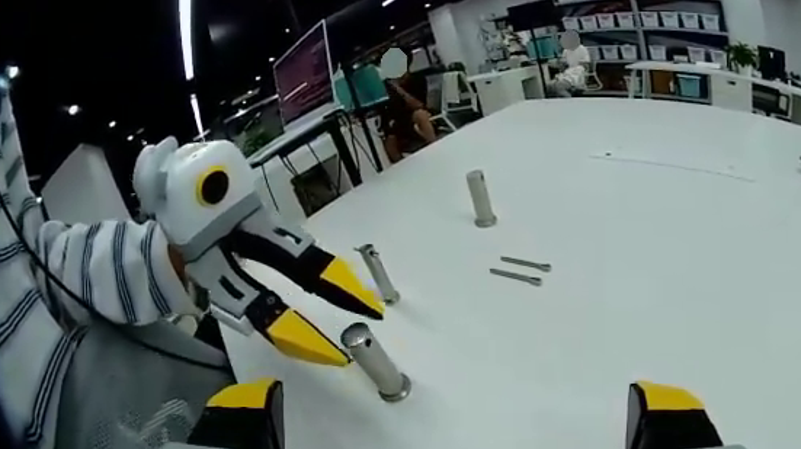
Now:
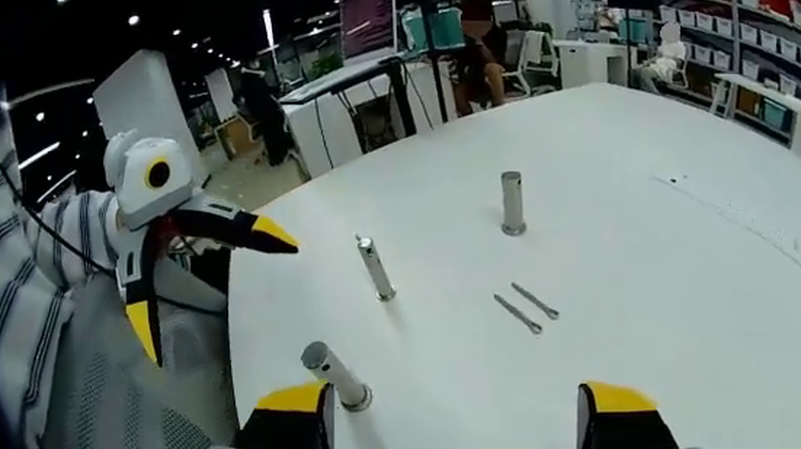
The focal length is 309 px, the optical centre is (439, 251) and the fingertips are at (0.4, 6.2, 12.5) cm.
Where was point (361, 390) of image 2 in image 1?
[399, 378]
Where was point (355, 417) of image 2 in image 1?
[396, 406]
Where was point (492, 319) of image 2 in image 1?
[494, 287]
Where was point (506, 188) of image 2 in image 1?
[472, 187]
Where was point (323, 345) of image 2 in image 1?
[363, 325]
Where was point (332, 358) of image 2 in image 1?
[371, 333]
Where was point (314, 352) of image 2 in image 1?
[355, 331]
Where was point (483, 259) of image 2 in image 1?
[468, 248]
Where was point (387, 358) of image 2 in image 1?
[411, 346]
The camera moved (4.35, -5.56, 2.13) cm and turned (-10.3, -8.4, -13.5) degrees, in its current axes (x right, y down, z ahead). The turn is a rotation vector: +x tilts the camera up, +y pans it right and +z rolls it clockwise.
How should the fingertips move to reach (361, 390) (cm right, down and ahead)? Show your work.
Same point in image 1: (399, 378)
Lens distortion: too large to triangulate
Estimated depth ≈ 19.8 cm
Right of the camera ≈ -5.6 cm
Down from the camera ≈ 9.8 cm
Offset = (right, down, depth) - fingertips = (-5.6, 9.8, 19.8) - (0.4, 6.2, 12.5) = (-6.0, 3.6, 7.3) cm
Would the fingertips close on that exact spot? no
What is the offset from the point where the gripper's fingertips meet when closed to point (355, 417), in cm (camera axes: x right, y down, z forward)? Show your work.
Same point in image 1: (396, 406)
Lens distortion: too large to triangulate
Estimated depth ≈ 19.4 cm
Right of the camera ≈ -6.1 cm
Down from the camera ≈ 12.0 cm
Offset = (right, down, depth) - fingertips = (-6.1, 12.0, 19.4) - (0.4, 6.2, 12.5) = (-6.5, 5.8, 6.9) cm
Would the fingertips close on that exact spot? no
